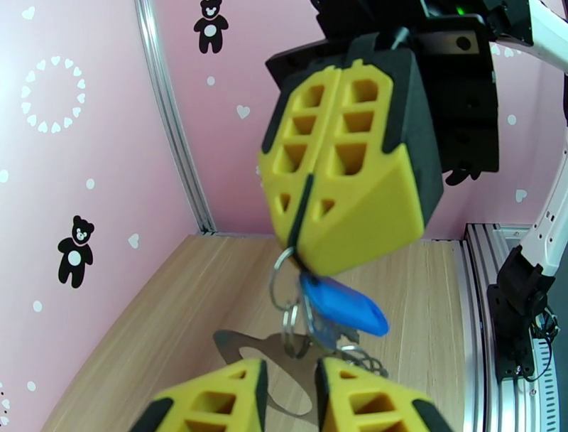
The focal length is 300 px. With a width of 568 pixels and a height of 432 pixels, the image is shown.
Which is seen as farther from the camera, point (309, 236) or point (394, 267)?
point (394, 267)

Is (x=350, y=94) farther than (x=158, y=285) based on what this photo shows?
No

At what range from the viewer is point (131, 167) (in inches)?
25.00

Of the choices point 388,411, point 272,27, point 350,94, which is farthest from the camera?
point 272,27

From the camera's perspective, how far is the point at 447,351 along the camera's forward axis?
0.368 metres

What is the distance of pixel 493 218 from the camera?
59.0cm

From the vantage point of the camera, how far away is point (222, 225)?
0.883m

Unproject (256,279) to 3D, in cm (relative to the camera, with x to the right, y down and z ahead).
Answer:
(-7.3, 11.7, 61.3)

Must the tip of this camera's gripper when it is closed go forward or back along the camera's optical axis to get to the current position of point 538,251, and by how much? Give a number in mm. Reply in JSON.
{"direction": "forward", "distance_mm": 188}

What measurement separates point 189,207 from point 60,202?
41.9cm

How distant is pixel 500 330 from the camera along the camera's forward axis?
0.357 meters

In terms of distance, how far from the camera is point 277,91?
0.610 meters

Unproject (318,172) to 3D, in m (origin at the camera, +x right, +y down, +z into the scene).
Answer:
(0.007, -0.014, 0.082)

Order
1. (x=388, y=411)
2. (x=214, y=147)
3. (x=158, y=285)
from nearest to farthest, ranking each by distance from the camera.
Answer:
(x=388, y=411), (x=158, y=285), (x=214, y=147)

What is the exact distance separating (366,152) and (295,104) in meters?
0.036

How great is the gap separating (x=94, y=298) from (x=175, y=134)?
0.471 metres

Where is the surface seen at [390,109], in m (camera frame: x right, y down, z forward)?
(0.027, -0.031, 0.073)

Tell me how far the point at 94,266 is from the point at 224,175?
1.366 feet

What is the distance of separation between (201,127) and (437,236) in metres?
0.658

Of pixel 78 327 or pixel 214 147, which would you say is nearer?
pixel 78 327

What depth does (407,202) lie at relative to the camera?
7.5 centimetres

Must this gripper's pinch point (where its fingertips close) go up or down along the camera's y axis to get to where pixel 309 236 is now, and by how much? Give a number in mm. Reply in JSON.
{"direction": "up", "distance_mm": 45}

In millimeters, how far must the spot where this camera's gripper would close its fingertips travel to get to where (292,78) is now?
105

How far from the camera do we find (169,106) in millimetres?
696

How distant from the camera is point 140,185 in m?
0.662

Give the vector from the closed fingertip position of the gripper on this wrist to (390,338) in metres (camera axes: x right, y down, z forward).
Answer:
(0.150, 0.131, 0.329)

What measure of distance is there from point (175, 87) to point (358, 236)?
30.23 inches
